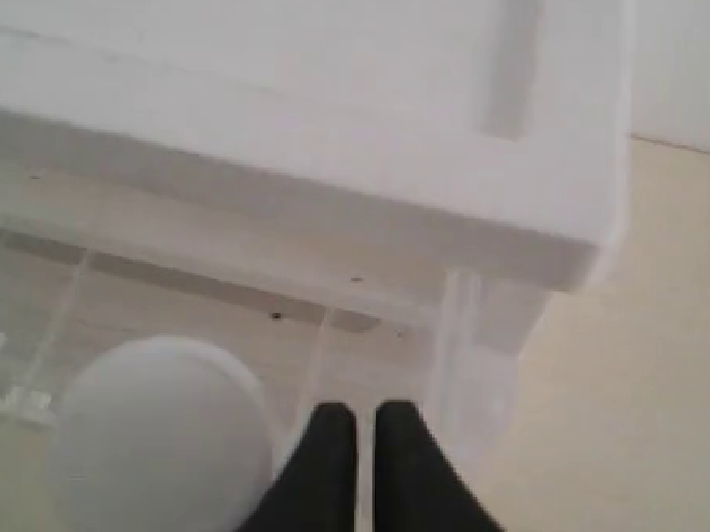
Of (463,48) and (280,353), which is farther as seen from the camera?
(280,353)

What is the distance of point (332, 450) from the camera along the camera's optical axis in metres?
0.10

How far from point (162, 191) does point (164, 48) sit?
28 millimetres

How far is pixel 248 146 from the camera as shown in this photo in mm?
139

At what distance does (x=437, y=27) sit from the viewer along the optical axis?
15.7 centimetres

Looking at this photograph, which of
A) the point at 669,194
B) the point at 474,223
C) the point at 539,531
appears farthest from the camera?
the point at 669,194

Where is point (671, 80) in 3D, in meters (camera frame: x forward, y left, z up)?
(0.402, -0.164, 0.096)

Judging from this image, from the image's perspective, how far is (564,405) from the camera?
0.36 m

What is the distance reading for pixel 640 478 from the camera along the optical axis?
34.9cm

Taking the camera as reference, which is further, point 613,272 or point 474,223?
point 613,272

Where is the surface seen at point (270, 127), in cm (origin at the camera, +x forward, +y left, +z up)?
(14.2, 1.5, 2.5)

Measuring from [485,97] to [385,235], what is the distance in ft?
0.11

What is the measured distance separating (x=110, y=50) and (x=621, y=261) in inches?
12.55

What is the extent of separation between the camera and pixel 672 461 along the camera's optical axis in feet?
1.16

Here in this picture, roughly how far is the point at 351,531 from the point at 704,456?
0.32 m

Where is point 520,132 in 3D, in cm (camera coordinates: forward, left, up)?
(14.3, -3.0, 2.5)

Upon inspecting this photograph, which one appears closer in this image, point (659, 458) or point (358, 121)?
point (358, 121)

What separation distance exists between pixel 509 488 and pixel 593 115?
23.7cm

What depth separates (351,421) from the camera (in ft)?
0.35

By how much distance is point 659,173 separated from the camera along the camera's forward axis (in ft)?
1.43

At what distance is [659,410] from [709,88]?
168mm

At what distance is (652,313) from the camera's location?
39.2 centimetres

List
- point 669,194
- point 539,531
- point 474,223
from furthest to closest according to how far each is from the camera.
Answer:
point 669,194
point 539,531
point 474,223
